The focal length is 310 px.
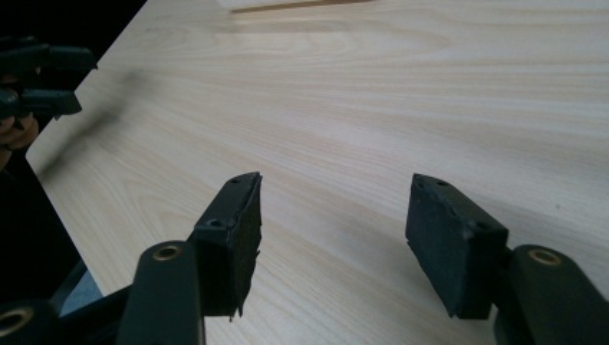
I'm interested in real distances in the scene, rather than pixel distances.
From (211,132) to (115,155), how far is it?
14.9 centimetres

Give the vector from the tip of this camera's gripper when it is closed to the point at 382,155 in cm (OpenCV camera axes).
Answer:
(3.2, -1.5, 4.9)

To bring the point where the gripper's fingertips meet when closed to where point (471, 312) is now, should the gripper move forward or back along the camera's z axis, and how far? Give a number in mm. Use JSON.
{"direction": "back", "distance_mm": 41}

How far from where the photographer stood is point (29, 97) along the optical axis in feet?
0.966

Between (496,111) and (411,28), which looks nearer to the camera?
(496,111)

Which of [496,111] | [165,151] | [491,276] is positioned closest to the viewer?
[491,276]

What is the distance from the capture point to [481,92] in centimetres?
14.9

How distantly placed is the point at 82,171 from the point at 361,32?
1.120ft

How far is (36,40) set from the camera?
0.348 meters

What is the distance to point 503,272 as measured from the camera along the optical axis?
0.215ft

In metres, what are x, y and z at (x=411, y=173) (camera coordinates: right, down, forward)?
(0.051, 0.000, 0.149)

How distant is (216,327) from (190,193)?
10.1 cm

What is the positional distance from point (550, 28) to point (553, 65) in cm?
2.3

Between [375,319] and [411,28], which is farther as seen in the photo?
[411,28]

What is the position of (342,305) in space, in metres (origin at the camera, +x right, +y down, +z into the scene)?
(0.017, 0.058, 0.136)

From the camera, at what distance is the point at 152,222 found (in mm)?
238

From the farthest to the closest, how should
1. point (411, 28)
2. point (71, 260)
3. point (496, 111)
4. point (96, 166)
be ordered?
point (71, 260)
point (96, 166)
point (411, 28)
point (496, 111)

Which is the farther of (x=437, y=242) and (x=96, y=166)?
(x=96, y=166)

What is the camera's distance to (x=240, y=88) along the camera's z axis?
263 millimetres

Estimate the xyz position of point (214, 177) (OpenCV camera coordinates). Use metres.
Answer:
(-0.064, 0.004, 0.224)

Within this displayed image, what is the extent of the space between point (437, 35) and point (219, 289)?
180mm

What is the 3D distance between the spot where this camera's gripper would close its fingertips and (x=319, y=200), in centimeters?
5.6

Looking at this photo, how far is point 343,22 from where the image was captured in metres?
0.231

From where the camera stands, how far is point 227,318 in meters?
0.163

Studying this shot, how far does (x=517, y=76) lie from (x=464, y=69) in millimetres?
25

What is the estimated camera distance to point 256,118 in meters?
0.231

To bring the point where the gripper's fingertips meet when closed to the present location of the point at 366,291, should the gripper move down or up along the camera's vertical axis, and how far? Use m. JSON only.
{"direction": "down", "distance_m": 0.045}
